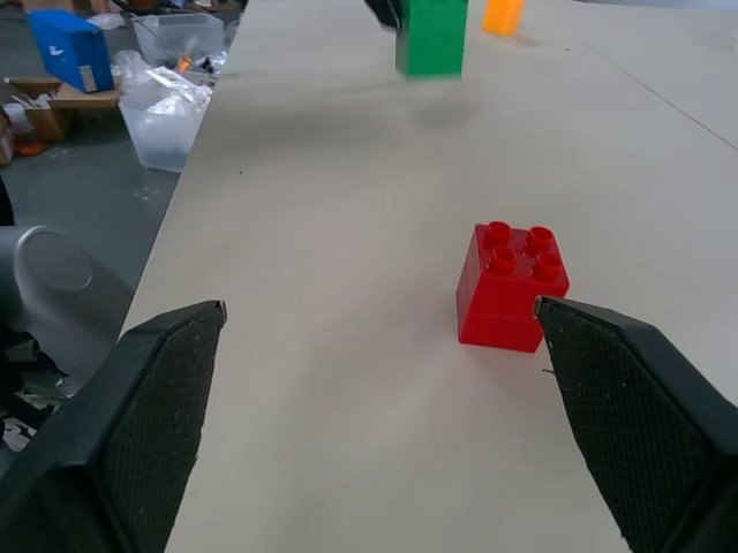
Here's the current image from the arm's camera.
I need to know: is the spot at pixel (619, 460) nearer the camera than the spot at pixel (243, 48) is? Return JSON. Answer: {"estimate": true}
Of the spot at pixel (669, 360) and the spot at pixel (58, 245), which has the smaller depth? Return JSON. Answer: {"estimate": "spot at pixel (669, 360)"}
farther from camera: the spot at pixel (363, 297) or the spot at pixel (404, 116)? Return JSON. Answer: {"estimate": "spot at pixel (404, 116)"}
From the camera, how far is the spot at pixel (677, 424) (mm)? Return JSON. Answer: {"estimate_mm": 60}
